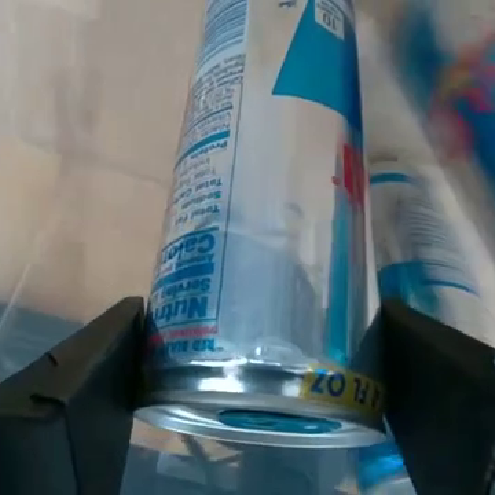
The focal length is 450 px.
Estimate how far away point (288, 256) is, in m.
0.085
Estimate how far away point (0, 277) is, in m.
0.293
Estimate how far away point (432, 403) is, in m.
0.079
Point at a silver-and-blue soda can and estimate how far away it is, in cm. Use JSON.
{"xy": [263, 362], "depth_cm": 7.7}
